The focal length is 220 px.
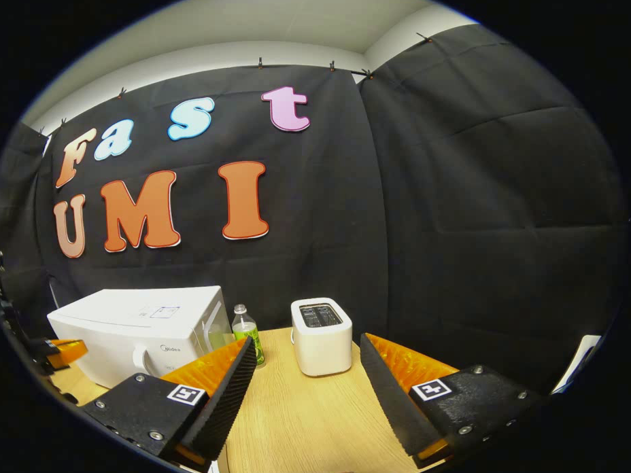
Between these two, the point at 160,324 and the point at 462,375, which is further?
the point at 160,324

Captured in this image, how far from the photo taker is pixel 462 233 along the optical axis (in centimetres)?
58.4

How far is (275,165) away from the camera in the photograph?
741 mm

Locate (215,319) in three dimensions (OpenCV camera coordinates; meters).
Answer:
(-0.202, 0.190, 0.377)

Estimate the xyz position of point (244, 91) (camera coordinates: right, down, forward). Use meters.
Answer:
(-0.291, -0.709, 0.696)

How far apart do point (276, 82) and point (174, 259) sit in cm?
94.6

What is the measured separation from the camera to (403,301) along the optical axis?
787 millimetres

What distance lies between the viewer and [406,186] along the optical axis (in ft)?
2.543

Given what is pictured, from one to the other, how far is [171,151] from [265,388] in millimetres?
898

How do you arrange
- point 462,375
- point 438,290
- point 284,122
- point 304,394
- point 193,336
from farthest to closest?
point 284,122, point 438,290, point 304,394, point 193,336, point 462,375

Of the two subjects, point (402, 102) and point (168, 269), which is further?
point (402, 102)

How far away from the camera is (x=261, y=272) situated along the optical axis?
725 mm

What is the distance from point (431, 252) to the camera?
692 mm

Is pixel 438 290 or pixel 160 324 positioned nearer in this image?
pixel 160 324

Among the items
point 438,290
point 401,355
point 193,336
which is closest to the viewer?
point 401,355

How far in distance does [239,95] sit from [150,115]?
399 mm

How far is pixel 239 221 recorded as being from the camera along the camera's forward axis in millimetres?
703

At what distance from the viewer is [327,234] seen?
0.794 metres

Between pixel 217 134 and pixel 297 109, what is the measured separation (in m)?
0.352

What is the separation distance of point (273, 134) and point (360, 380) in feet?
3.012

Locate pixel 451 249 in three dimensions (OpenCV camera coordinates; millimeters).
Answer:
(454, 47, 624)

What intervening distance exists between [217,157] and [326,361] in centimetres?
78.8

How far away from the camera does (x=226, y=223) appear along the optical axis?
2.265 feet
